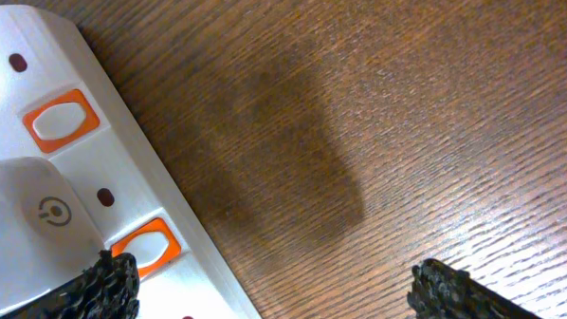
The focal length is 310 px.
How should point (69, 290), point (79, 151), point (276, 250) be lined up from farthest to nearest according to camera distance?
point (276, 250), point (79, 151), point (69, 290)

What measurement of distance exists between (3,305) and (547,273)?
180 millimetres

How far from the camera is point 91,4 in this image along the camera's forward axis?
12.4 centimetres

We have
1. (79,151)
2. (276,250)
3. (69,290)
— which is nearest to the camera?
(69,290)

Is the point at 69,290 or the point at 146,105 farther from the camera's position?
the point at 146,105

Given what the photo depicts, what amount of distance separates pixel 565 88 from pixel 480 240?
6.2 cm

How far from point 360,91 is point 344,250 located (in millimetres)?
64

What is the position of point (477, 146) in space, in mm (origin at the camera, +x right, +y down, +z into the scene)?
(73, -5, 115)

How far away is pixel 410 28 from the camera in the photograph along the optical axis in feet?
0.37

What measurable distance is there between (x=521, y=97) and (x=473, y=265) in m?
0.07

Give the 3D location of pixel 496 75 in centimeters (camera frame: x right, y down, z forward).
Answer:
(7.7, -3.0, 11.1)

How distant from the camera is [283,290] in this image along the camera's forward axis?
132 mm

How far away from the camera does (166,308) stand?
112 millimetres

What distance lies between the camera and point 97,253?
9.3cm

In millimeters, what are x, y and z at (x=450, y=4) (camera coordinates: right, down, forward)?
(60, -55, 109)

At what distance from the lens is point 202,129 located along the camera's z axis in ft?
0.41

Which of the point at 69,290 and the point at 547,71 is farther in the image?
the point at 547,71

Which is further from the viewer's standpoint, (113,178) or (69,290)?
(113,178)

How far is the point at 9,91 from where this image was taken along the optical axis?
0.10 metres

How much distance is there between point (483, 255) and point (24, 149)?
175 mm

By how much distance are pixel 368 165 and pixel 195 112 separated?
0.238ft

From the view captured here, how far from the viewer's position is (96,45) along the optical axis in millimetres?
126

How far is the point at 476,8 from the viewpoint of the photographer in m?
0.11
